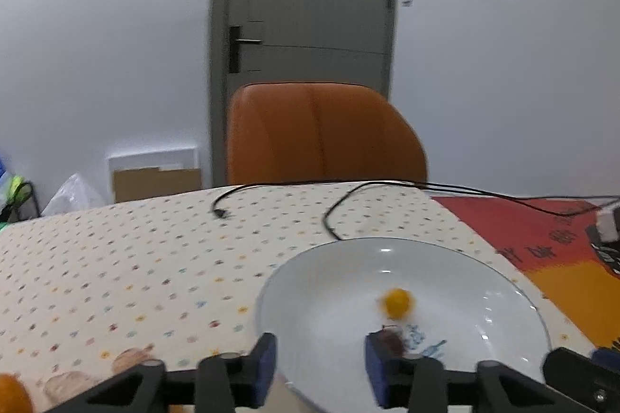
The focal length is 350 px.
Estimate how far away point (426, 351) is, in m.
0.250
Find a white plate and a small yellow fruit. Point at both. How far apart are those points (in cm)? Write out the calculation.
White plate: pixel (319, 303), depth ≈ 27.9 cm
Small yellow fruit: pixel (398, 301), depth ≈ 27.0 cm
Offset in the image plane ≈ 6.1 cm
Depth offset = 27.9 − 27.0 = 0.9 cm
Straight-line distance = √(offset in the image plane² + depth offset²) = √(6.1² + 0.9²) = 6.2 cm
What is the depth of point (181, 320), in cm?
27.1
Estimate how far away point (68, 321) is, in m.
0.252
